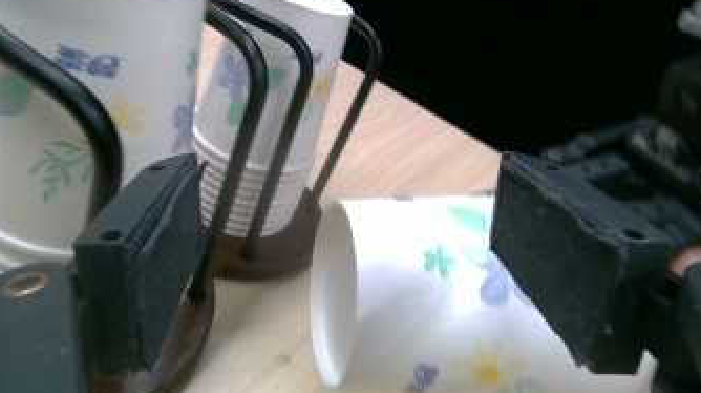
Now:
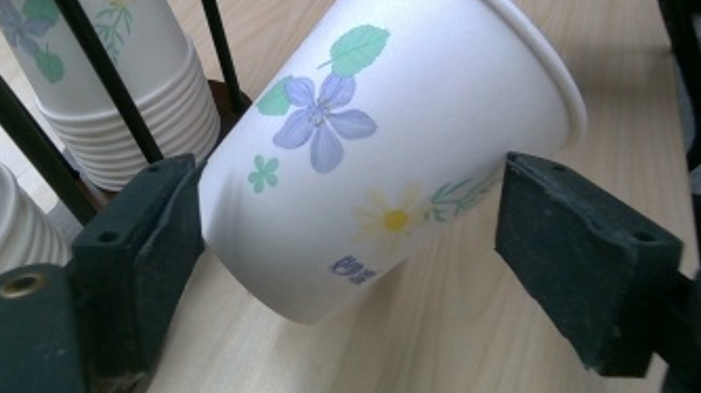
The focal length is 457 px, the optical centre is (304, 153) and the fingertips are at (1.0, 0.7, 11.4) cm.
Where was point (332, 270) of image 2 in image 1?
[416, 369]
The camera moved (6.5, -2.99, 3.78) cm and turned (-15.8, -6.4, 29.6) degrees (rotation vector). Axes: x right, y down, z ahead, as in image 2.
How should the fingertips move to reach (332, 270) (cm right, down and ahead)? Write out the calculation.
Same point in image 1: (416, 369)
Lens distortion: small
Corrected for the turn = (416, 369) rotated by (15.8, 6.4, -29.6) degrees = (520, 149)
Parallax in x = 520 - 332 = 188 px
Pixels from centre = 520 - 304 = 216 px
Depth = (focal length * move right - pixels from centre * move ahead) / parallax = (457 * 6.5 - 216 * 3.78) / 188 = (2970.5 - 816.48) / 188 = 2154.02 / 188 = 11.5 cm
Right of the camera = (x - centre x) * depth / focal length = (332 - 304) * 11.5 / 457 = 0.7 cm
Down from the camera = (y - centre y) * depth / focal length = (270 - 153) * 11.5 / 457 = 2.9 cm
Offset = (right, down, depth) - fingertips = (0.7, 2.9, 11.5) - (1.0, 0.7, 11.4) = (-0.3, 2.2, 0.1) cm
Is that point where the fingertips would close? no
